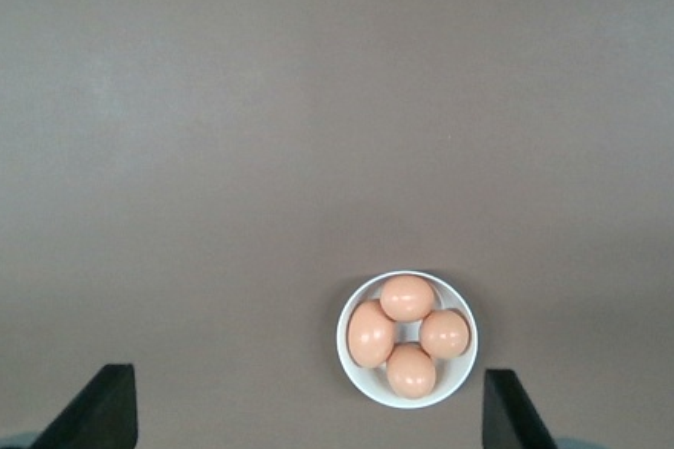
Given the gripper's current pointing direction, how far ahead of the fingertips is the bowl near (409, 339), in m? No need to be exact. 0.35 meters
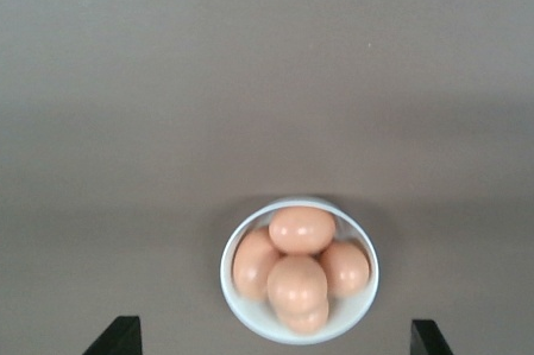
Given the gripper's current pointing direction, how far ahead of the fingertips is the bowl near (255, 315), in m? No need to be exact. 0.19 meters
